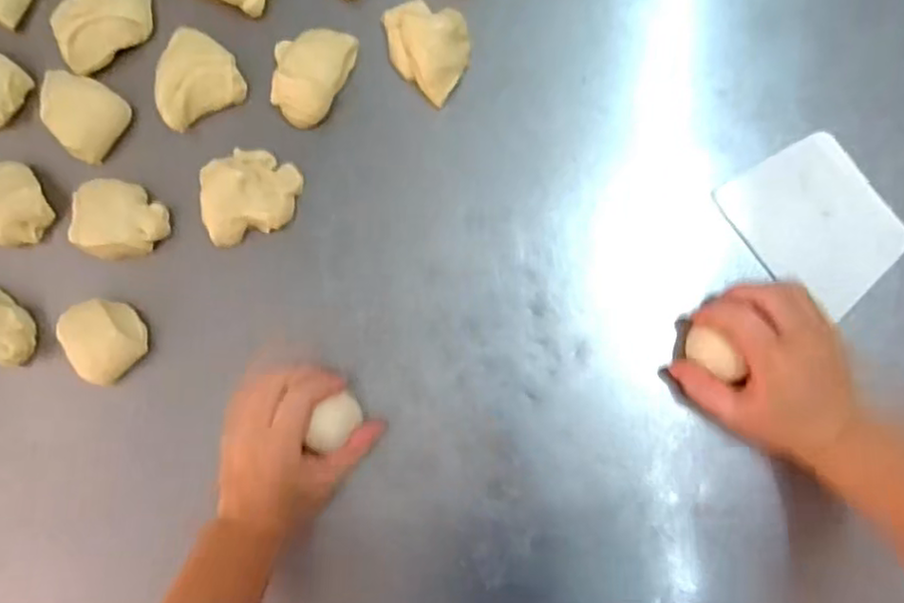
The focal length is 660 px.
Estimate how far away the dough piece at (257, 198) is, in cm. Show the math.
Opposite edges: (200, 189), (303, 189)
Physical size ≈ 7.8 cm
Apparent size = 303 - 200 = 103 px
Distance = focal length * physical size / apparent size = 660 * 7.8 / 103 = 50.0 cm
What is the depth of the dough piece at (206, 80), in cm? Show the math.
Opposite edges: (177, 29), (218, 112)
Physical size ≈ 7.1 cm
Apparent size = sqrt((218 - 177)^2 + (112 - 29)^2) = 93 px
Distance = focal length * physical size / apparent size = 660 * 7.1 / 93 = 50.4 cm
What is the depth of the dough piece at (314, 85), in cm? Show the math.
Opposite edges: (312, 29), (312, 128)
Physical size ≈ 7.5 cm
Apparent size = 128 - 29 = 99 px
Distance = focal length * physical size / apparent size = 660 * 7.5 / 99 = 50.0 cm
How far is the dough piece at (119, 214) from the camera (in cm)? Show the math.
Opposite edges: (69, 222), (171, 222)
Physical size ≈ 7.9 cm
Apparent size = 171 - 69 = 102 px
Distance = focal length * physical size / apparent size = 660 * 7.9 / 102 = 51.1 cm
